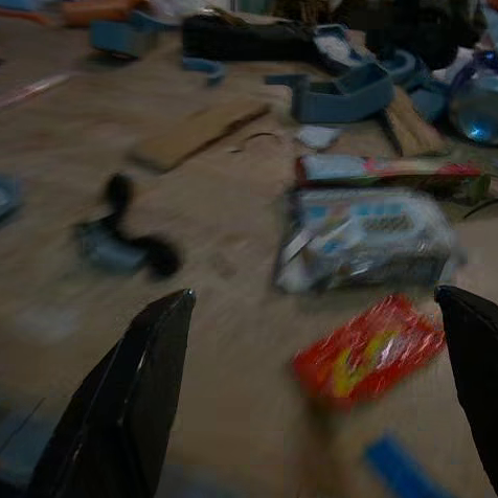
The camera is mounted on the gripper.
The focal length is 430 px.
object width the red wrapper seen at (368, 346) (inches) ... 1.5
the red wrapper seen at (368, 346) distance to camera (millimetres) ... 205
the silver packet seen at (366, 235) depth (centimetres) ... 24.6
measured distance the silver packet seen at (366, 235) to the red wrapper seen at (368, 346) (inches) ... 2.7
